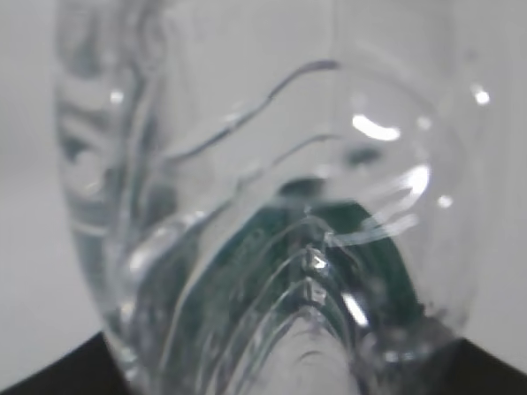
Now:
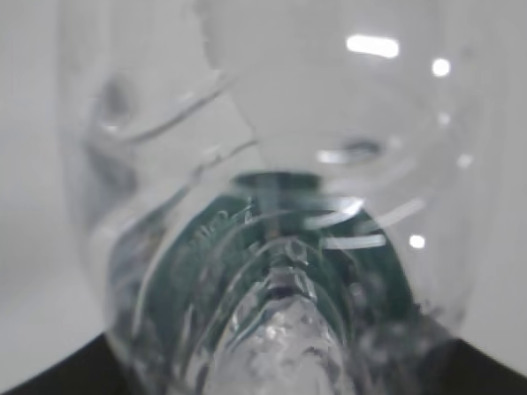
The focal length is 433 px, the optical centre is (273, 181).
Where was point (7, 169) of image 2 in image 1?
out of view
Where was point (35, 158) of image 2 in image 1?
[17, 40]
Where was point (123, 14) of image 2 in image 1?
out of view
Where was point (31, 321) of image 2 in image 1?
out of view
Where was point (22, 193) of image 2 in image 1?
out of view
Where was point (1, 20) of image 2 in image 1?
out of view
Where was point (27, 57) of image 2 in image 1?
out of view
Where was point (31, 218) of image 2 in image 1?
out of view
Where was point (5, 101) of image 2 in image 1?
out of view
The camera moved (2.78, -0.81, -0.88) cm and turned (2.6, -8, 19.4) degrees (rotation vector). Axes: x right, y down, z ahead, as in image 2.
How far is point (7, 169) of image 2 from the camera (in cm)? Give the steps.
In image 1: out of view, so can't triangulate
Depth ≈ 29.5 cm
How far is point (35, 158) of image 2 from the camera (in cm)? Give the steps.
In image 1: (17, 40)
Lens distortion: small
Without the rotation = (17, 40) rotated by (-2.6, 8, -19.4) degrees = (68, 146)
Disparity in x = 68 - 35 = 33 px
Pixels from centre = 68 - 273 = -205 px
Depth = (focal length · move right - pixels from centre · move ahead) / disparity = (433 · 2.78 - (-205) · (-0.88)) / 33 = (1203.74 - 180.4) / 33 = 1023.34 / 33 = 31.0 cm
